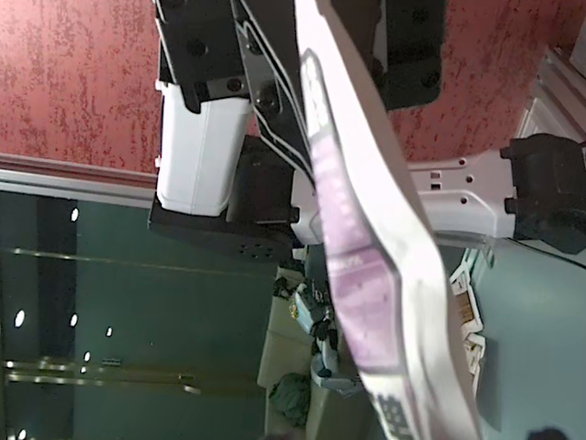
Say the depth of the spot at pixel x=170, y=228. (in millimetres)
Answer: About 523 millimetres from the camera.
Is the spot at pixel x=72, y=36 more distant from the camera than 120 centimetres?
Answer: no
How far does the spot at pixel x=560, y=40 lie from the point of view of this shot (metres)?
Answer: The camera is 0.749 metres from the spot at pixel x=560, y=40.
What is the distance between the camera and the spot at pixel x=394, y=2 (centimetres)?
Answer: Maybe 20.6 centimetres.
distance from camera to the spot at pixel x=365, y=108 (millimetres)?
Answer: It's roughly 92 millimetres from the lens.
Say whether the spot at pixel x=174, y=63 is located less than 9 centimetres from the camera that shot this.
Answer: no
